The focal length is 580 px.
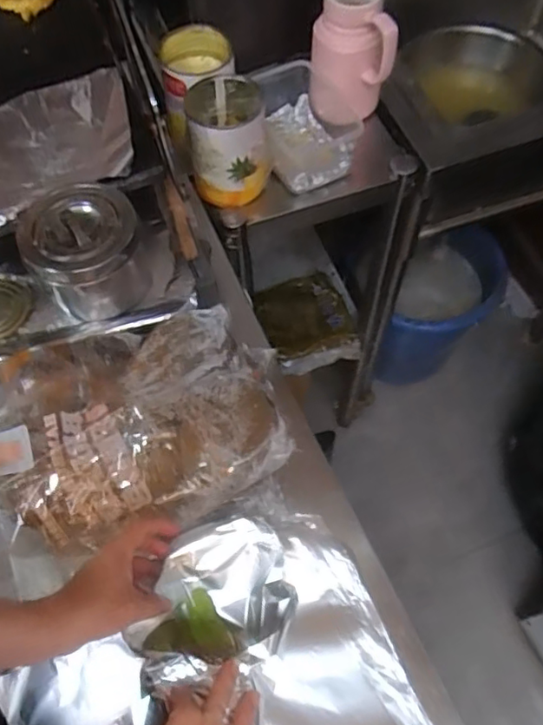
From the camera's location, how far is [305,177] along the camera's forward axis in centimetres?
81.2

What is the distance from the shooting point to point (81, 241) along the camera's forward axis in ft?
1.91

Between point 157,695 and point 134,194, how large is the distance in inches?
21.15

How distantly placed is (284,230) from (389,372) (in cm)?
42.1

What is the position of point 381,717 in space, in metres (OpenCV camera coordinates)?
(0.100, 0.319, 0.477)

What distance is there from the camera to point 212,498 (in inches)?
20.61

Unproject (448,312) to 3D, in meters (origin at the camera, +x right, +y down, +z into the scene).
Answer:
(0.386, -0.099, 1.323)

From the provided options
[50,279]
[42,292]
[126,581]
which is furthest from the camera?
[42,292]

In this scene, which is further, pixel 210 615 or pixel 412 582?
pixel 412 582

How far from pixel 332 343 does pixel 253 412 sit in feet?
2.03

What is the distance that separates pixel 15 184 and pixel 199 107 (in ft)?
0.88

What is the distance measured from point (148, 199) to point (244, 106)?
188 mm

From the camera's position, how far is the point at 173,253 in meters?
0.68

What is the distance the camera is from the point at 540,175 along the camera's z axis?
38.86 inches

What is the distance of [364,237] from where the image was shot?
1.44 meters

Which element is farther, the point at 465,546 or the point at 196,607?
the point at 465,546

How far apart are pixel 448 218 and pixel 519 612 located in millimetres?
818

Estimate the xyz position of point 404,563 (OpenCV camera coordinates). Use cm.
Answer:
(30.8, 46.5, 128.3)

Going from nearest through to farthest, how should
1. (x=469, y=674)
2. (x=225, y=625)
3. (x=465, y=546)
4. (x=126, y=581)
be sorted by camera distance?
(x=126, y=581) → (x=225, y=625) → (x=469, y=674) → (x=465, y=546)

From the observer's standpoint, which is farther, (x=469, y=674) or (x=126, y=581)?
(x=469, y=674)

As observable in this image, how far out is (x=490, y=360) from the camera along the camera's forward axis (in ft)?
5.08

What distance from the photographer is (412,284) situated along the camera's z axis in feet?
4.42

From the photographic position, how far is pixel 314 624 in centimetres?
52.1
